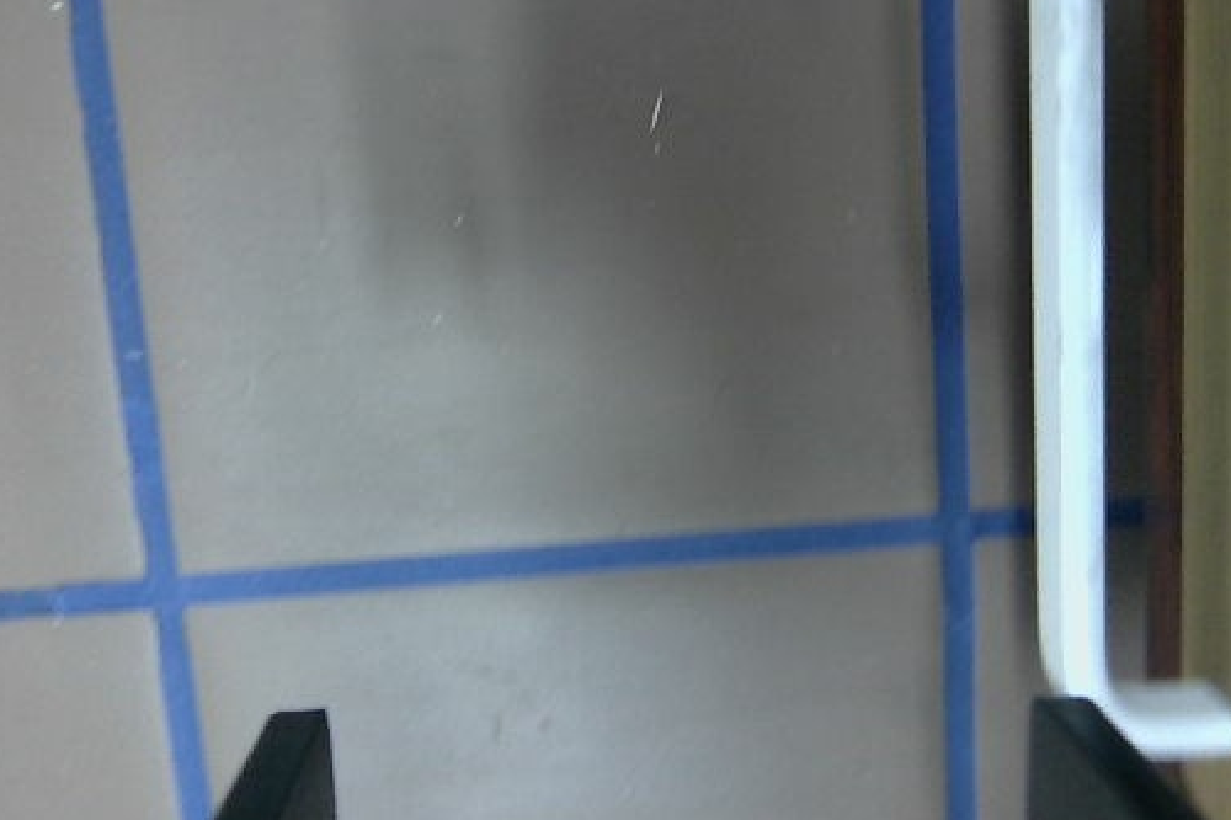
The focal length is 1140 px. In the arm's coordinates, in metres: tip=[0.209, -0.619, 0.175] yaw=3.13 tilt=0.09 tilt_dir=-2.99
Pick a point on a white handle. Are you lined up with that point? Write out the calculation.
White handle: at (1175, 720)
Spot straight below the gripper: (573, 450)
Error right in the picture ≈ 0.129 m
Error up in the picture ≈ -0.046 m
Picture right, in the arm's axes = (cos(yaw), sin(yaw)) = (cos(3.13), sin(3.13)) = (-1.000, 0.012)
Picture up, in the arm's axes = (-sin(yaw), cos(yaw)) = (-0.012, -1.000)
Move = error right * picture right + error up * picture up = 0.129 * (-1.000, 0.012) + (-0.046) * (-0.012, -1.000) = (-0.128, 0.048) m
New position = tip + move = (0.209, -0.619) + (-0.128, 0.048) = (0.081, -0.571) m
Distance to move = sqrt((-0.128)^2 + 0.048^2) = 0.137 m
Lined up (within 0.02 m)? 0.137 >= 0.02, so no
